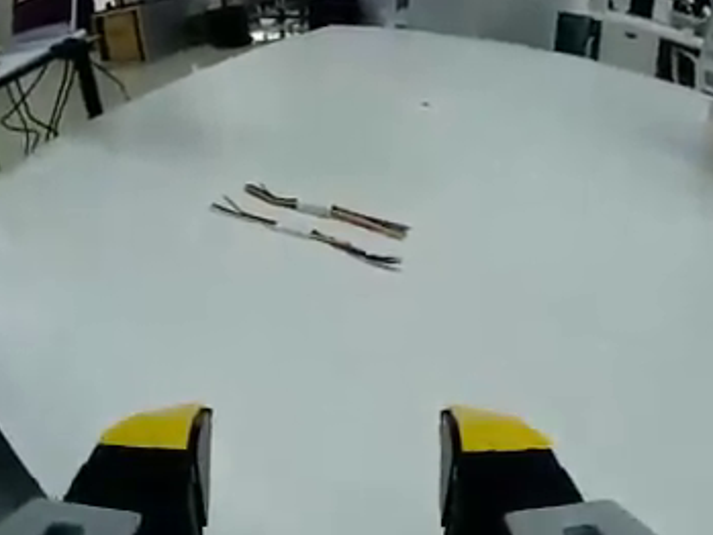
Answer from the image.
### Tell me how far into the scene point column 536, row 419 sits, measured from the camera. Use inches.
8.3 inches

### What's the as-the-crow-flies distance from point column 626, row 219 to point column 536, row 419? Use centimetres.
24.2 centimetres

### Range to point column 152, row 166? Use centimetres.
44.1 centimetres

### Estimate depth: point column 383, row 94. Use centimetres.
59.7 centimetres

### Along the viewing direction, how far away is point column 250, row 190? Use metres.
0.391 metres

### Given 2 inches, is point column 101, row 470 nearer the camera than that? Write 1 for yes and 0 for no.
0

